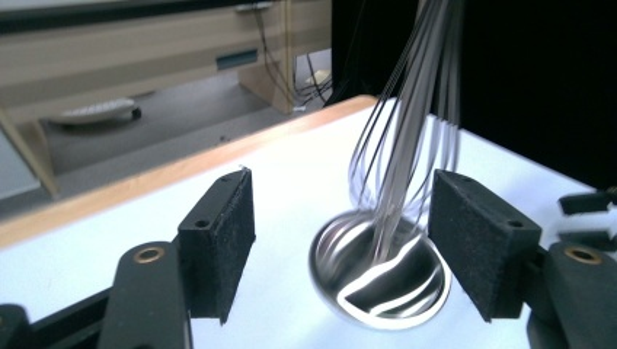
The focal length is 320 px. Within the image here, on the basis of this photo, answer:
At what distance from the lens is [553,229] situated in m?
0.374

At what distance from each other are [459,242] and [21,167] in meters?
1.639

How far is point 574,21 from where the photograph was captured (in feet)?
2.372

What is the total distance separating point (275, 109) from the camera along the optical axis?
1926mm

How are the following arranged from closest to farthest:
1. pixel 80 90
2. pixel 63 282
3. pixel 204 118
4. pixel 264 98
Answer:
1. pixel 63 282
2. pixel 80 90
3. pixel 204 118
4. pixel 264 98

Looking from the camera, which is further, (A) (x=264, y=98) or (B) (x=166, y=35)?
(A) (x=264, y=98)

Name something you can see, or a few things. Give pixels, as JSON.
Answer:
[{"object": "whisk wires", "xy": [406, 124]}]

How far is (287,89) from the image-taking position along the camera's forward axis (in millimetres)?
1766

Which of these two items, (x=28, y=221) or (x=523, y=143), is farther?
(x=523, y=143)

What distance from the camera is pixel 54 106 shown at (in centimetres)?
121.1

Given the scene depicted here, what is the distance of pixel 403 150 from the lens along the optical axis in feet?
0.832

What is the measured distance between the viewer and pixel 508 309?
0.074m

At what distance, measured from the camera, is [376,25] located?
1.133 metres

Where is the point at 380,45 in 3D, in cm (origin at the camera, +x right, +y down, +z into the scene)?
(26.3, -47.3, 115.4)

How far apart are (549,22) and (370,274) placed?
0.826 m

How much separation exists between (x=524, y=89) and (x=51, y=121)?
2.261 metres

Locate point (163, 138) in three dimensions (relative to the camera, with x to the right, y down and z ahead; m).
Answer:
(-0.771, -0.191, 1.675)

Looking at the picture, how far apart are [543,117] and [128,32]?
143.7cm
